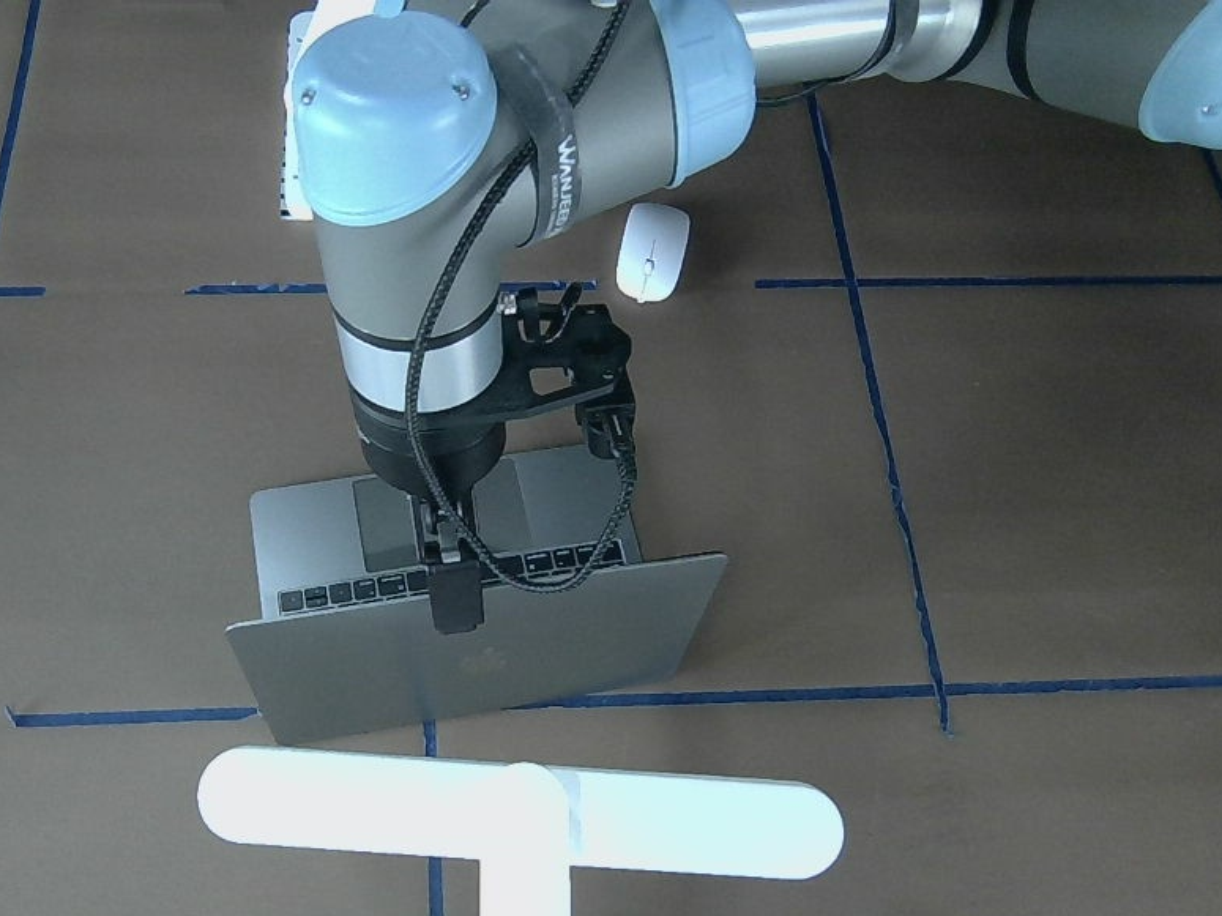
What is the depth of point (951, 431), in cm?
96.3
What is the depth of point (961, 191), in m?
1.073
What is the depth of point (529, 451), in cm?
92.4
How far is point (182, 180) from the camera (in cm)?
103.8
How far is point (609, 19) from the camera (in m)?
0.435
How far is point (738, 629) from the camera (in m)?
0.878
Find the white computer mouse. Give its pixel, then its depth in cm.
(655, 235), 100.7 cm
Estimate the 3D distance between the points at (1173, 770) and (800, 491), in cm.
35.8
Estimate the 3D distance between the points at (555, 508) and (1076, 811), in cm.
45.9
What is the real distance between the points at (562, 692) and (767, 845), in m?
0.386
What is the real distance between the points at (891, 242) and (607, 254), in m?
0.281
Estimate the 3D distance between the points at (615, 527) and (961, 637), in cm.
29.3
